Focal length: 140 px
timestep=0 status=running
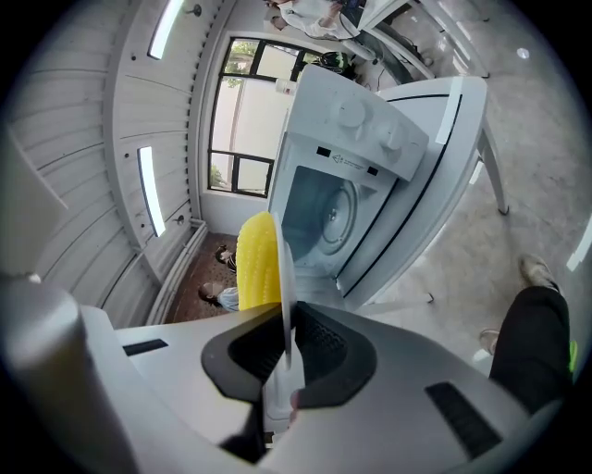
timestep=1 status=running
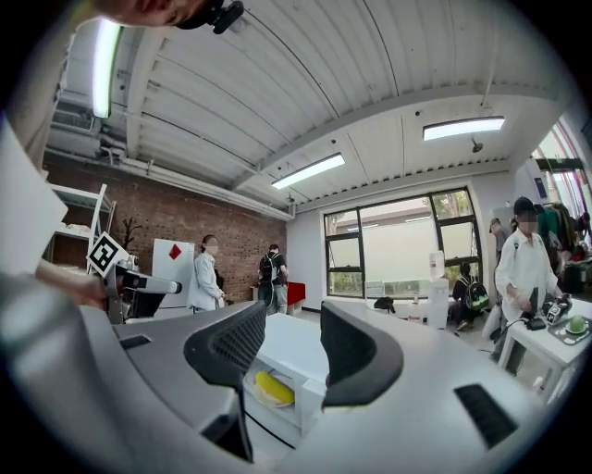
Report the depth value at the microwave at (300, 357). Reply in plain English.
I'd estimate 0.28 m.
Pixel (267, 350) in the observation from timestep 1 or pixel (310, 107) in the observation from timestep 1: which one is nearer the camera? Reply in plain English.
pixel (267, 350) in the observation from timestep 1
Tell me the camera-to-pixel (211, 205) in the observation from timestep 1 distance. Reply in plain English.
That's 2.52 m.
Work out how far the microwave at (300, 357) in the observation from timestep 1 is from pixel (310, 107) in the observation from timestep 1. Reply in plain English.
1.97 m or so.
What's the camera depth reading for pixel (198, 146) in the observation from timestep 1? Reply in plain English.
About 1.64 m from the camera.
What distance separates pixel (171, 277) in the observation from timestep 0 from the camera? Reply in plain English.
That's 1.86 m.
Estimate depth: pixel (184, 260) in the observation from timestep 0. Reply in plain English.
About 2.30 m.
